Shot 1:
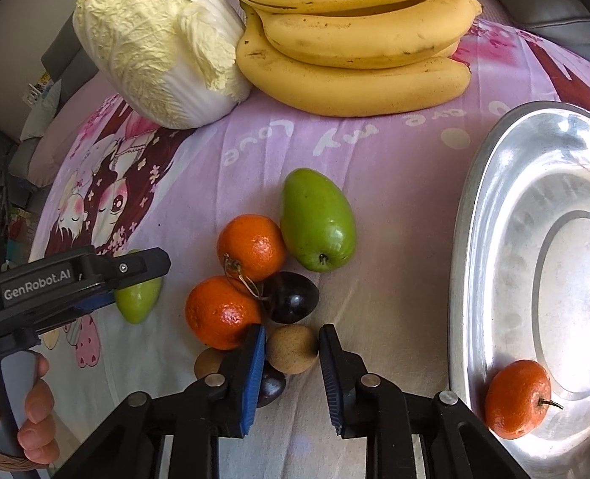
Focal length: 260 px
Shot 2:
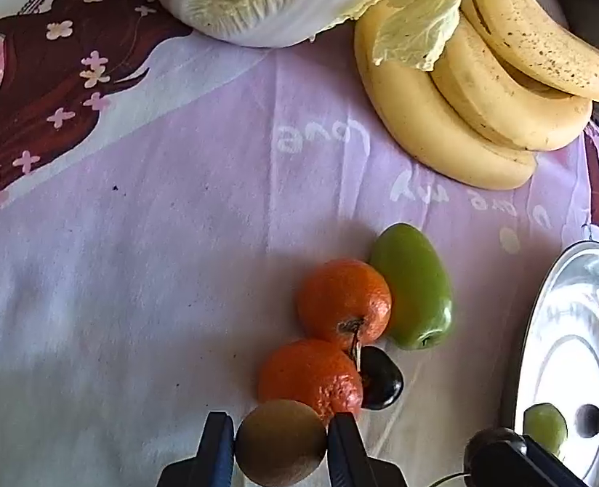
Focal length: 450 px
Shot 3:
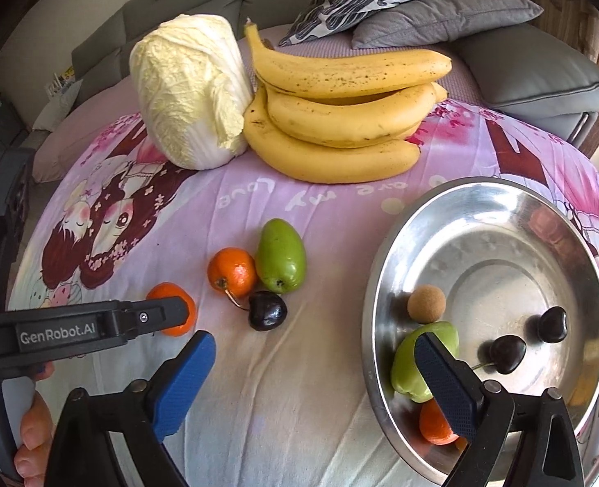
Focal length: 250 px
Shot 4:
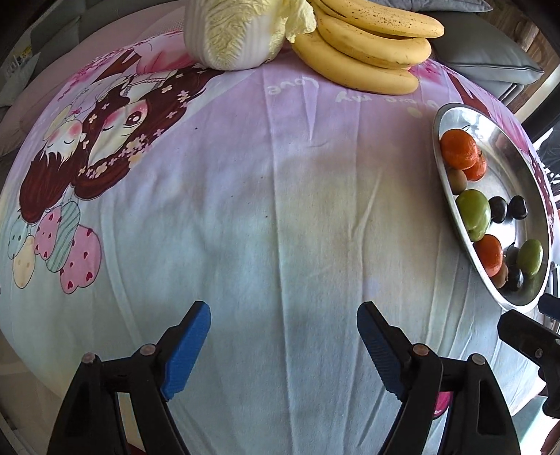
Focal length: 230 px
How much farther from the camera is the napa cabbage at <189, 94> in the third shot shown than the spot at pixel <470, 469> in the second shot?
0.9 inches

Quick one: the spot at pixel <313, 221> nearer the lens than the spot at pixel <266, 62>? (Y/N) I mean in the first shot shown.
Y

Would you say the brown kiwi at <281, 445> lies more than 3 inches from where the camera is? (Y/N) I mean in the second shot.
Y

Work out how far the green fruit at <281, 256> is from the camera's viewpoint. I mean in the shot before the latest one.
6.6 inches

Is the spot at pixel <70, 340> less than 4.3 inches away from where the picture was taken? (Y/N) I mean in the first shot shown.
N

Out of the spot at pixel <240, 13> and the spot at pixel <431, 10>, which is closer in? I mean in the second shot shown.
the spot at pixel <431, 10>

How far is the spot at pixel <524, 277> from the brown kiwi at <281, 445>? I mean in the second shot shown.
8.3 inches

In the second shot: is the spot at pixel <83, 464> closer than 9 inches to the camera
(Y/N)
Y

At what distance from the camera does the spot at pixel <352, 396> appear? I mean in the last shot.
4.4 inches

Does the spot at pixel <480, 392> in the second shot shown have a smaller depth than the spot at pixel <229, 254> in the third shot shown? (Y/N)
N

